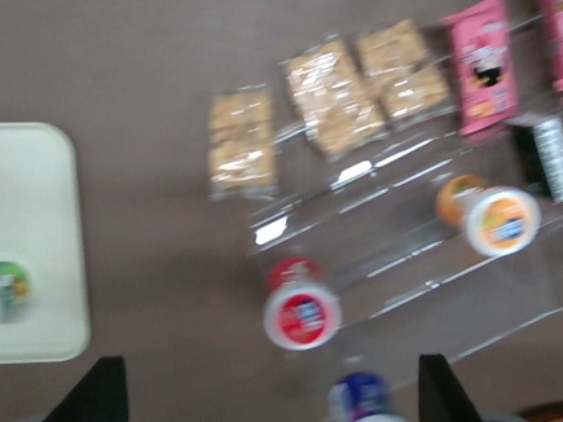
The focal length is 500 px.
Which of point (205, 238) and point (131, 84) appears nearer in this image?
point (131, 84)

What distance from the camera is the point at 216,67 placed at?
521mm

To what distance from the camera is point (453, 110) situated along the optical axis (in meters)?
0.519

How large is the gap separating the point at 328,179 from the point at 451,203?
0.481 feet

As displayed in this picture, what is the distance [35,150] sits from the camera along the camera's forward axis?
0.532m

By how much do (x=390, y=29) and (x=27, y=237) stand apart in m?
0.444

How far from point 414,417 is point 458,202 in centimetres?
33.3

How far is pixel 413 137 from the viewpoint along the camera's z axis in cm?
54.2

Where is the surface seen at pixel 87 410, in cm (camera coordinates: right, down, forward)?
(-4.5, 4.6, 11.9)

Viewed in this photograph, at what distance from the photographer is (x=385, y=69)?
1.613ft

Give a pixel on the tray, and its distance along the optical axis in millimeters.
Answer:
[20,188], 541 millimeters

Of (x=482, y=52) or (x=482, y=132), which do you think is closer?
(x=482, y=52)

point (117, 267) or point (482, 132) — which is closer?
point (482, 132)

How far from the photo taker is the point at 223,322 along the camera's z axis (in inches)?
23.13

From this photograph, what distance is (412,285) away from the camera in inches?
22.90

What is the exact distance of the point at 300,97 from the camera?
19.88 inches

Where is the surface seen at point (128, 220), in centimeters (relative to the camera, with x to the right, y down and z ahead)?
(-16.6, 1.0, 55.5)

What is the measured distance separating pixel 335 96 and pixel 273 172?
0.099 metres
